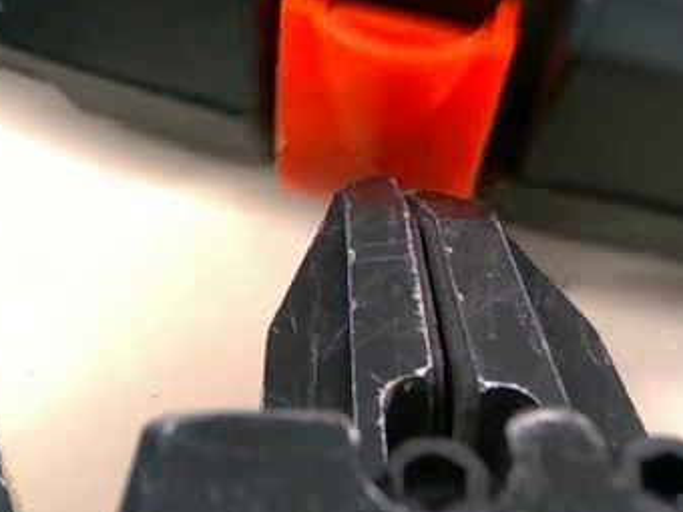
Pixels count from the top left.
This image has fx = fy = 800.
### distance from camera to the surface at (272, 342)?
Depth: 6.9 centimetres.

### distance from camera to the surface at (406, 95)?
Depth: 8.6 centimetres.

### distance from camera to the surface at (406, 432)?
Depth: 6.4 centimetres.

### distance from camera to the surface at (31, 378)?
Depth: 13.6 centimetres.

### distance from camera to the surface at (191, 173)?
Depth: 14.6 centimetres.

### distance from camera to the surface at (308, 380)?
Depth: 6.4 centimetres.

